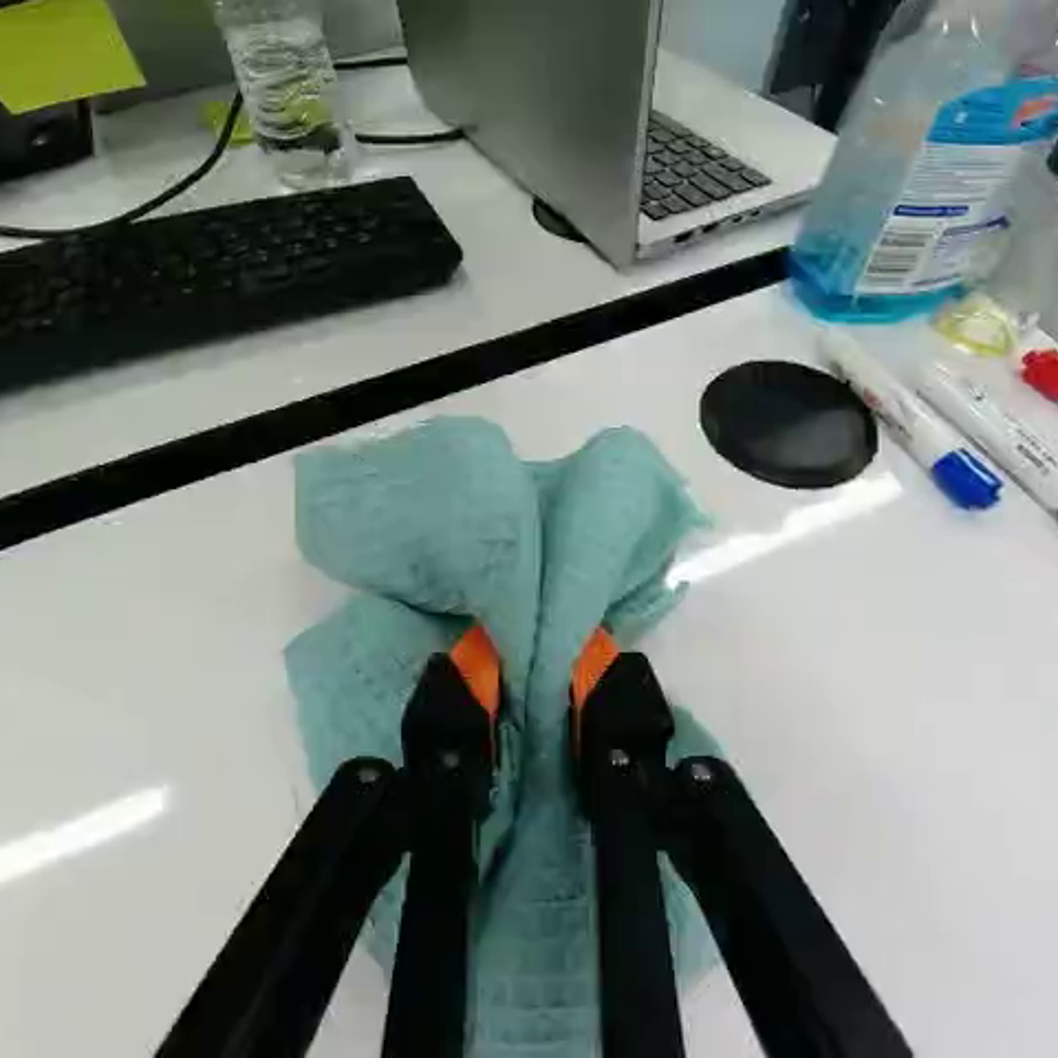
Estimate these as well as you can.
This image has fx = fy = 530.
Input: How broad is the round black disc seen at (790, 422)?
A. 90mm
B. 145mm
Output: A
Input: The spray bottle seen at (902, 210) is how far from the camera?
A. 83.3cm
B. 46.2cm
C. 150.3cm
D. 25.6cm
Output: D
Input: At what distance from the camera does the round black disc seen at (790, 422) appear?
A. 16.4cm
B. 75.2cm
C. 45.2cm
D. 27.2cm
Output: D
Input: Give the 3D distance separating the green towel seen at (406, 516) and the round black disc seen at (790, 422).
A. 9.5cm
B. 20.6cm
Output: B
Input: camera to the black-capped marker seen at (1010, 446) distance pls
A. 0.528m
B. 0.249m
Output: B
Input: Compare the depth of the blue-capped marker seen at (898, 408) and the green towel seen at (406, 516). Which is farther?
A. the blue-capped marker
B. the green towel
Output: A
